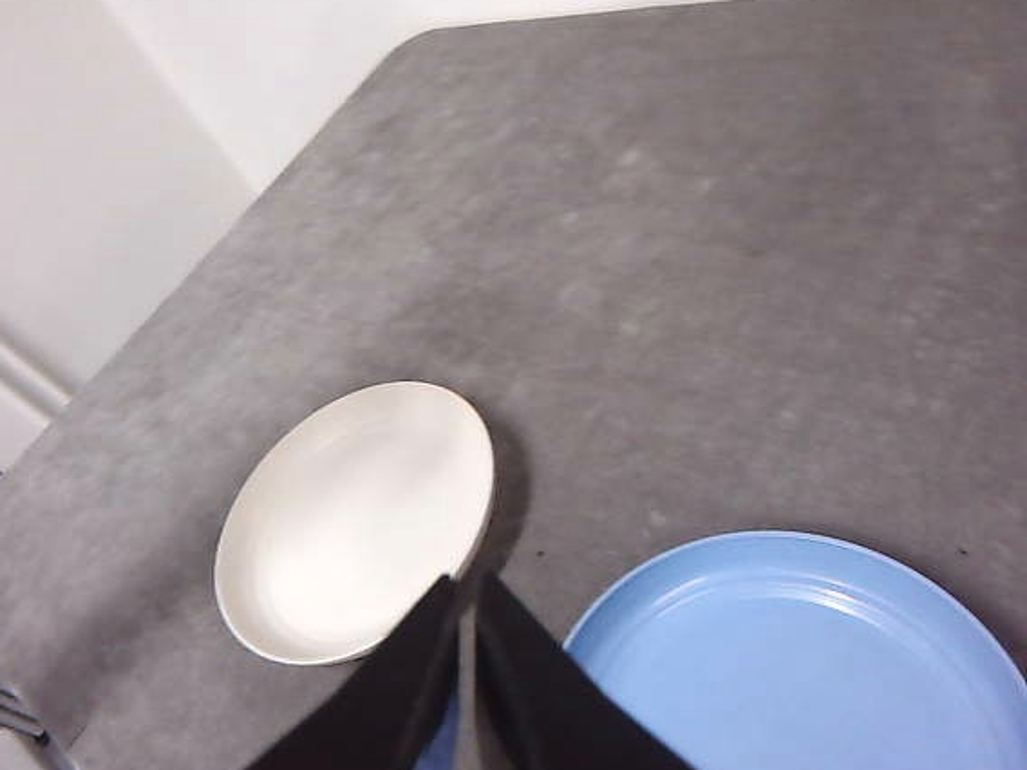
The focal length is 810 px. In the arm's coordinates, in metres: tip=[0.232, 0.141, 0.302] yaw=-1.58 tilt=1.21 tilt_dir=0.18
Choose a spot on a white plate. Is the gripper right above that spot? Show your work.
White plate: pixel (366, 505)
Where the gripper would land: below the image
Offset right in the image ≈ -0.199 m
Offset up in the image ≈ 0.269 m
Image right, in the arm's axes = (cos(yaw), sin(yaw)) = (cos(-1.58), sin(-1.58)) = (-0.009, -1.000)
Image up, in the arm's axes = (-sin(yaw), cos(yaw)) = (1.000, -0.009)
Move = offset right * image right + offset up * image up = -0.199 * (-0.009, -1.000) + 0.269 * (1.000, -0.009) = (0.271, 0.197) m
Target = tip + move = (0.232, 0.141) + (0.271, 0.197) = (0.503, 0.338) m
Distance to move = sqrt(0.271^2 + 0.197^2) = 0.335 m
Lined up (within 0.02 m)? 0.335 >= 0.02, so no
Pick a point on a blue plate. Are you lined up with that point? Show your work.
Blue plate: pixel (816, 676)
Where the gripper would land: below the image
Offset right in the image ≈ 0.034 m
Offset up in the image ≈ 0.103 m
Image right, in the arm's axes = (cos(yaw), sin(yaw)) = (cos(-1.58), sin(-1.58)) = (-0.009, -1.000)
Image up, in the arm's axes = (-sin(yaw), cos(yaw)) = (1.000, -0.009)
Move = offset right * image right + offset up * image up = 0.034 * (-0.009, -1.000) + 0.103 * (1.000, -0.009) = (0.103, -0.035) m
Target = tip + move = (0.232, 0.141) + (0.103, -0.035) = (0.335, 0.106) m
Distance to move = sqrt(0.103^2 + (-0.035)^2) = 0.109 m
Lined up (within 0.02 m)? 0.109 >= 0.02, so no
